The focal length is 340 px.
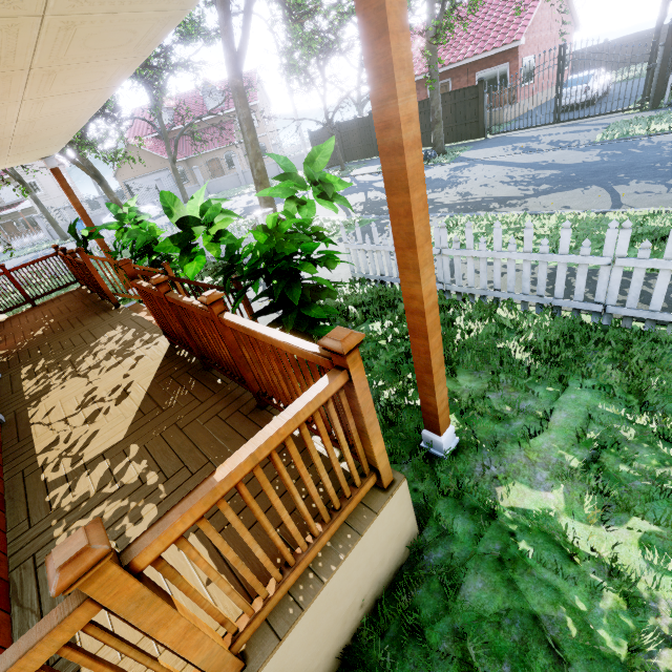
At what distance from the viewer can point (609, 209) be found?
692cm

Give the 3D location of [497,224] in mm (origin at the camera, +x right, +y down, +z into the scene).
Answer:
(2009, -1394, 4188)

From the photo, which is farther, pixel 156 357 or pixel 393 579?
pixel 156 357

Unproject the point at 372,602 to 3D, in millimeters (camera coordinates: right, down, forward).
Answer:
(227, 1669, 2107)

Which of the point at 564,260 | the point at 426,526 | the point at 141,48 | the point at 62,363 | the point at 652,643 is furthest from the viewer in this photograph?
the point at 62,363

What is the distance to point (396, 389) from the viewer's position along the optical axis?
12.1ft

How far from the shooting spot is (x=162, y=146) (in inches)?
1378

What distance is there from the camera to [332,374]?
1.51 m

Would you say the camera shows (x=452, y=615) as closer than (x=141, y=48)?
Yes

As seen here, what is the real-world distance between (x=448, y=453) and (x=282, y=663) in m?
1.83

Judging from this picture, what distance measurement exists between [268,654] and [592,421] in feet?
9.69

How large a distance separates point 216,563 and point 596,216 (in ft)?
27.3

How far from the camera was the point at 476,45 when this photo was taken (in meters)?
20.3

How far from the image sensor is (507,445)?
2.88 metres

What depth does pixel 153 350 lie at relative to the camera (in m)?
4.40

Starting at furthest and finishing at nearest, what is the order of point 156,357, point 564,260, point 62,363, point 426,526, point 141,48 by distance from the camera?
point 62,363
point 156,357
point 564,260
point 141,48
point 426,526

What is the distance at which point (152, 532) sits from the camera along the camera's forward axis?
1.07 metres

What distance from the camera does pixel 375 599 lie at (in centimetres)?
213

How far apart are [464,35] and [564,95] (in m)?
8.91

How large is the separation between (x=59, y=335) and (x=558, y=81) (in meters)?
20.1

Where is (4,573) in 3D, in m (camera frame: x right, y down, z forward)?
(-2.11, 1.51, 2.14)

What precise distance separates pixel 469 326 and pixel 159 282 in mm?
3598

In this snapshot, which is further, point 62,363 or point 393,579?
point 62,363
